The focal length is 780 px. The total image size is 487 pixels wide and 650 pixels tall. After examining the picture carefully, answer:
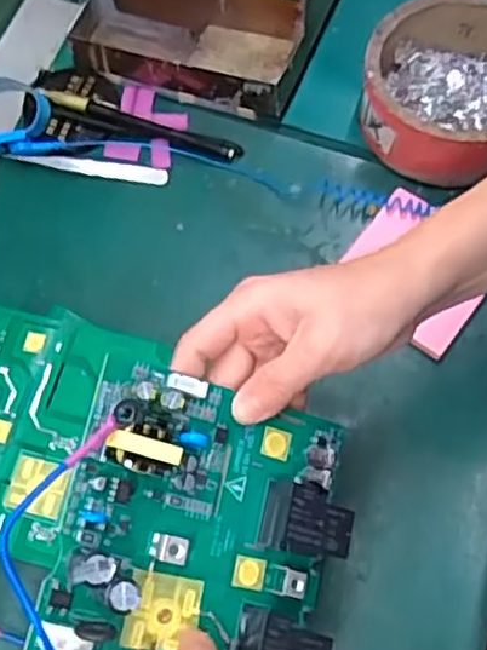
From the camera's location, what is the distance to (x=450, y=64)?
0.567 meters

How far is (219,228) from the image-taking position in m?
0.527

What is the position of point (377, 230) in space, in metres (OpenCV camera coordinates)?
(0.087, -0.062, 0.515)

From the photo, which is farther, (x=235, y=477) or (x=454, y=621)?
(x=454, y=621)

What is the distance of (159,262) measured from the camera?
0.519 m

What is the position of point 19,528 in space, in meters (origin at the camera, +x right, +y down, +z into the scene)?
(-0.117, 0.106, 0.407)

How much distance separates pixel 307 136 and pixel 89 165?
0.507ft

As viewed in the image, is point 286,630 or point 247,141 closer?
point 286,630

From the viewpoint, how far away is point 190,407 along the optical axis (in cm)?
32.5

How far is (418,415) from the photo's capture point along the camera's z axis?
1.556 ft

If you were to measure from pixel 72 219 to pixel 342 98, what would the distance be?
21.4 centimetres

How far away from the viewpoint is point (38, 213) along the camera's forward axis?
1.756 feet

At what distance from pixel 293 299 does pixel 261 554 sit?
0.107m

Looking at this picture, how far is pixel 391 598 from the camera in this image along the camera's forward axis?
433 mm

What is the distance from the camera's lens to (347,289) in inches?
12.41

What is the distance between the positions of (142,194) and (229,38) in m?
0.126

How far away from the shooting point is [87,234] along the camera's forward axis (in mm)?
526

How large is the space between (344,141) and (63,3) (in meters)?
0.248

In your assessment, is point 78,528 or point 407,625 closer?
point 78,528

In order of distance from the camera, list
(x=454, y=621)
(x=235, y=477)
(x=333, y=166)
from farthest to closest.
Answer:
1. (x=333, y=166)
2. (x=454, y=621)
3. (x=235, y=477)

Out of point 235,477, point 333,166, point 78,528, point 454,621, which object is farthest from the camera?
point 333,166

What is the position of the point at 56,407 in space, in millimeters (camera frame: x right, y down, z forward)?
(-104, 46, 432)
